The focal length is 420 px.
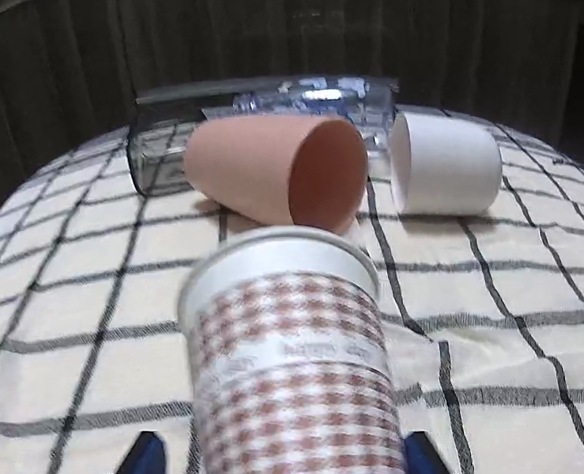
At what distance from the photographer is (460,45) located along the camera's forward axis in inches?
31.10

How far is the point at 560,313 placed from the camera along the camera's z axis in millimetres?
191

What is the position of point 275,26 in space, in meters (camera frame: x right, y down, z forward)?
(-0.031, -0.452, 0.804)

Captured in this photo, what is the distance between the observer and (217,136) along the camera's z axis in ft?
0.836

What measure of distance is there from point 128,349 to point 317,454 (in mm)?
127

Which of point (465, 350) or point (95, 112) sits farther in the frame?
point (95, 112)

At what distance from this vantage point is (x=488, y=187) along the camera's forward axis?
0.240 meters

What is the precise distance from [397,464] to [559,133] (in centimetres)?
102.5

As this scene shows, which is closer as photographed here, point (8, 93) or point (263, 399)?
point (263, 399)

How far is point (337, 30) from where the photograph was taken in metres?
0.802

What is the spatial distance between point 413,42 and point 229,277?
33.84 inches

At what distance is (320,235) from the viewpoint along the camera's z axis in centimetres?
12.5

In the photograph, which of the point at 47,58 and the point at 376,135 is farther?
the point at 47,58

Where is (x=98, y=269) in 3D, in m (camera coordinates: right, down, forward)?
(-0.117, 0.016, 0.234)

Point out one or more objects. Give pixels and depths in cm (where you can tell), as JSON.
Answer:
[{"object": "white cup", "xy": [445, 162], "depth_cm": 23.5}, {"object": "clear bottle", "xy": [313, 97]}, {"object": "pink cup", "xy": [278, 173], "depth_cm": 20.9}, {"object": "dark see-through box", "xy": [154, 156]}, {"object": "paper cup", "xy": [297, 405], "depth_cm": 9.1}]

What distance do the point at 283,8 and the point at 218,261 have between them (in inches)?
32.39

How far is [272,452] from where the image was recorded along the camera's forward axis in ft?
0.280

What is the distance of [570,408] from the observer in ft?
0.461
